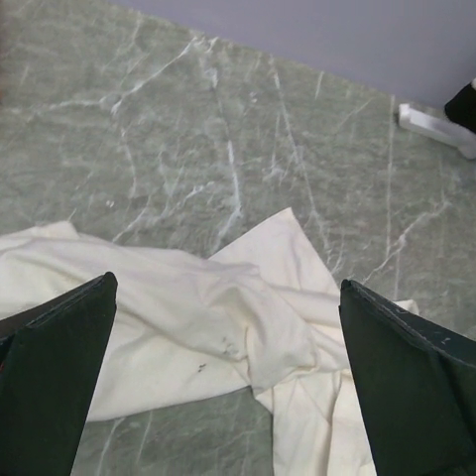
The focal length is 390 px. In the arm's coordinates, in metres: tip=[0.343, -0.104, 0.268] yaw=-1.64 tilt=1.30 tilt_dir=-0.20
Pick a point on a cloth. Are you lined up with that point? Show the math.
Cloth: at (236, 319)
Where the gripper would land if lowered straight down: (124, 349)
Offset right in the image ≈ 0.094 m
Offset up in the image ≈ 0.031 m
Image right, in the arm's axes = (cos(yaw), sin(yaw)) = (cos(-1.64), sin(-1.64)) = (-0.069, -0.998)
Image up, in the arm's axes = (-sin(yaw), cos(yaw)) = (0.998, -0.069)
Move = offset right × image right + offset up × image up = 0.094 × (-0.069, -0.998) + 0.031 × (0.998, -0.069) = (0.024, -0.096) m
Goal = tip + move = (0.343, -0.104) + (0.024, -0.096) = (0.367, -0.200) m
Distance to move = √(0.024² + (-0.096)²) = 0.099 m
Lined up (within 0.02 m)? 0.099 ≥ 0.02, so no
